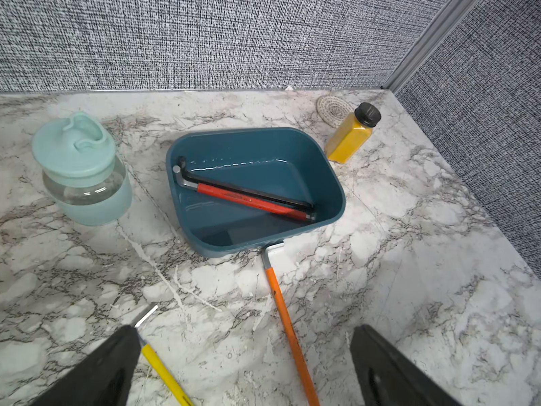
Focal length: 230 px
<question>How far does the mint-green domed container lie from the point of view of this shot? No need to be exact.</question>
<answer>9 inches</answer>
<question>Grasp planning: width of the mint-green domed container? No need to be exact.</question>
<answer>3 inches</answer>
